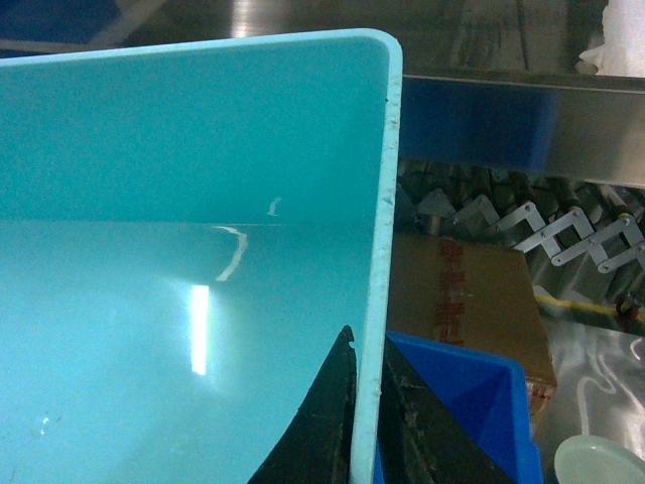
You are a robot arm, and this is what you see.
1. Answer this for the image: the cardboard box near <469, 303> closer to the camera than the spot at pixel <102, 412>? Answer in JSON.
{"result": false}
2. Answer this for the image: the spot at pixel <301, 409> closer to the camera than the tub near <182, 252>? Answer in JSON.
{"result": true}
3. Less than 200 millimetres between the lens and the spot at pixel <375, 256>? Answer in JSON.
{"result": true}
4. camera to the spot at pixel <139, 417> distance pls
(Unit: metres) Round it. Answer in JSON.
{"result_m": 0.17}
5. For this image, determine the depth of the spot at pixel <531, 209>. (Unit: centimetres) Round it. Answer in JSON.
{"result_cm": 101}
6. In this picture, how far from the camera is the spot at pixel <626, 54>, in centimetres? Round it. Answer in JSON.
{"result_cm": 34}
